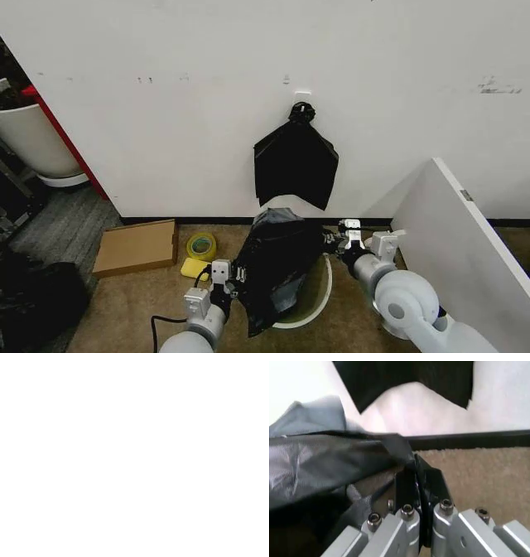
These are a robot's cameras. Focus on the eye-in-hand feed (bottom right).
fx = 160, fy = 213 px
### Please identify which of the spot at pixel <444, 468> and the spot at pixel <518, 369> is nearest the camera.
spot at pixel <518, 369>

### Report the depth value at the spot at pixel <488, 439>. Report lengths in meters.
0.492

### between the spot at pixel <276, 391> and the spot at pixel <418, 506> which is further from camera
spot at pixel <276, 391>

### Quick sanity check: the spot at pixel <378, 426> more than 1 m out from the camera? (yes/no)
No.

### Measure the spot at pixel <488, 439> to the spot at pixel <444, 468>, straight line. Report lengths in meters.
0.143

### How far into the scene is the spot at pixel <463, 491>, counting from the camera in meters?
0.476

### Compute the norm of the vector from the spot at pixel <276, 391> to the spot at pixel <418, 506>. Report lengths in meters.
0.607

